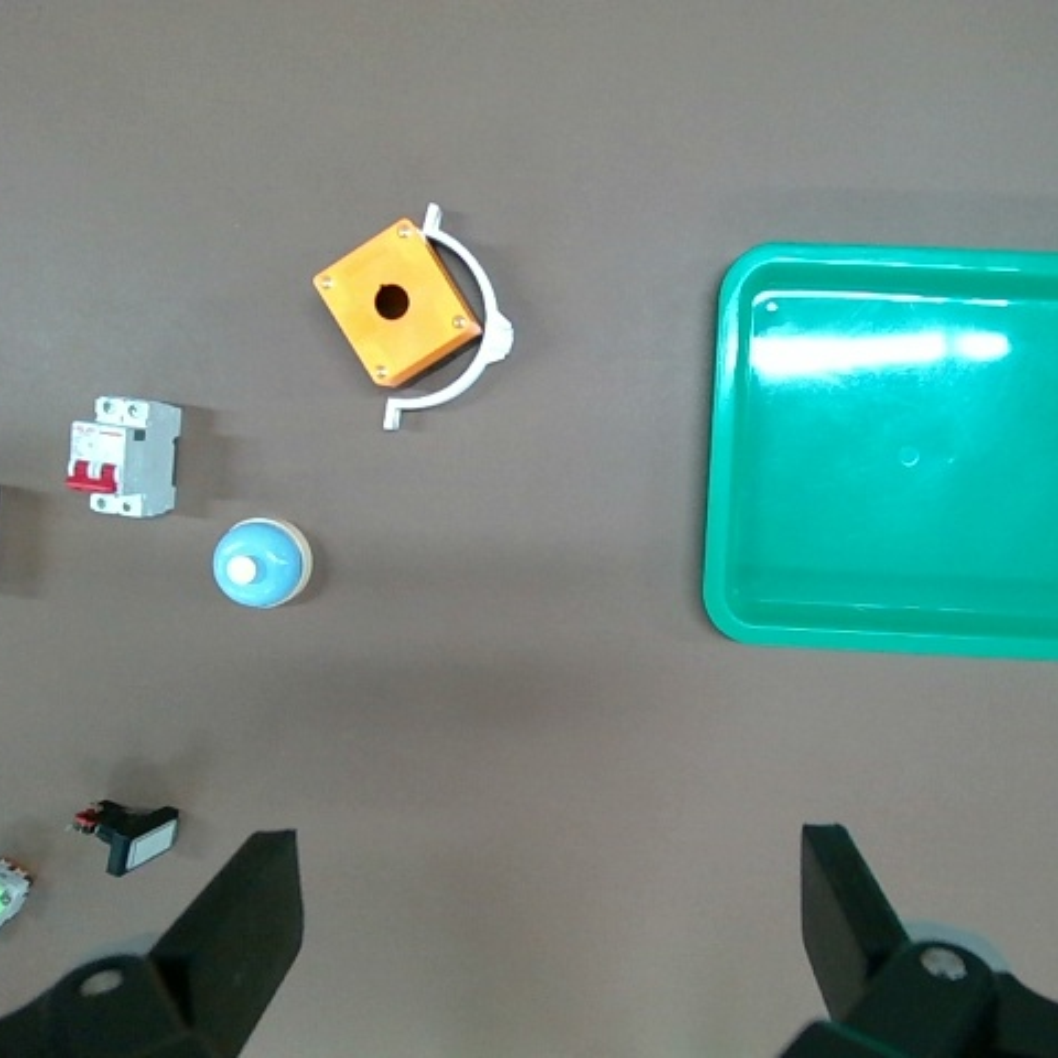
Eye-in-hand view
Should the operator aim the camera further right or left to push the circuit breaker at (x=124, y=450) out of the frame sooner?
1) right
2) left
1
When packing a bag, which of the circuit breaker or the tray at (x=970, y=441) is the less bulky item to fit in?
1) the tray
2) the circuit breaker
2
